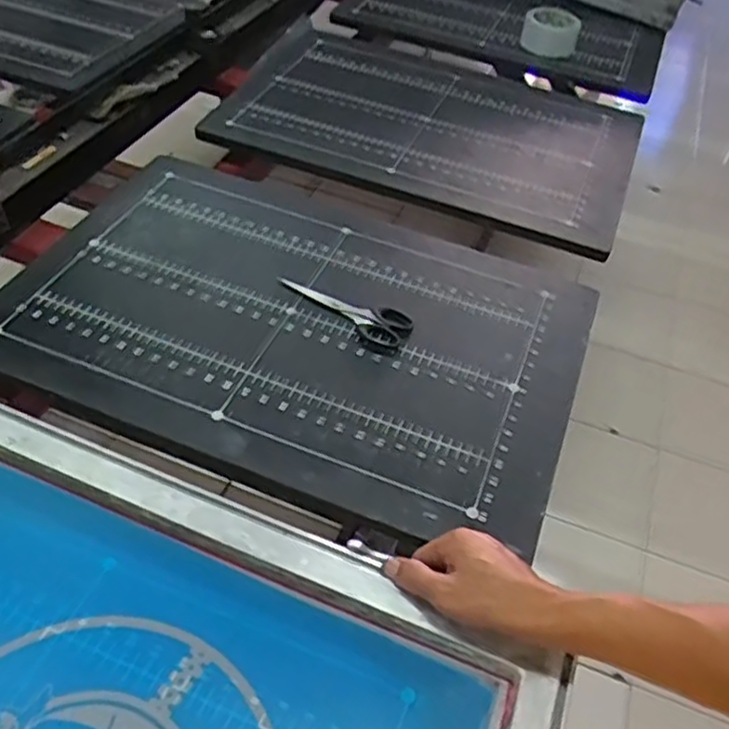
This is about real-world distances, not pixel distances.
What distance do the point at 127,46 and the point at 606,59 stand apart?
2.833ft

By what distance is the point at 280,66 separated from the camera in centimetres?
122.5

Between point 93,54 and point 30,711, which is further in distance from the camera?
point 93,54

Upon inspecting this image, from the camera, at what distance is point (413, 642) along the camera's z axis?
0.53 metres

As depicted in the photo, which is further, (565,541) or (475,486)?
(565,541)

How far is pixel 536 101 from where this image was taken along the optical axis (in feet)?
3.99

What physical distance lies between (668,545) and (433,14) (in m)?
1.36

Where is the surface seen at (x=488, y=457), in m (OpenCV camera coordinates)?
(0.116, 0.087, 0.660)

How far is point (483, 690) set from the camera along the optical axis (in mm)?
517

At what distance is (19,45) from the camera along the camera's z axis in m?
1.17

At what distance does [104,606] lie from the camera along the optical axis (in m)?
0.53

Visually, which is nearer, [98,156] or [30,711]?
[30,711]

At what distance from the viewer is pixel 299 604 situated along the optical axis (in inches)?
21.53

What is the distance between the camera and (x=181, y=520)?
563 millimetres

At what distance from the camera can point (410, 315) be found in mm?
776

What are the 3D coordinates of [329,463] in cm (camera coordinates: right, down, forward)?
(-3.2, 9.0, 64.2)

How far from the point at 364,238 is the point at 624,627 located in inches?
21.87

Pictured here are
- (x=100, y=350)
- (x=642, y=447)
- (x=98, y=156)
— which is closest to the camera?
(x=100, y=350)

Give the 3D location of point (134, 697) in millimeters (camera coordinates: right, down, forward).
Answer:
(-160, 232, 492)

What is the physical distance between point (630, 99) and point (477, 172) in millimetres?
408

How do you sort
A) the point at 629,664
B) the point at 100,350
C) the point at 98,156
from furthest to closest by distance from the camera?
the point at 98,156 → the point at 100,350 → the point at 629,664

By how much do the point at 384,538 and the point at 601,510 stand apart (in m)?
1.31

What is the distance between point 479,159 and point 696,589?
1092mm
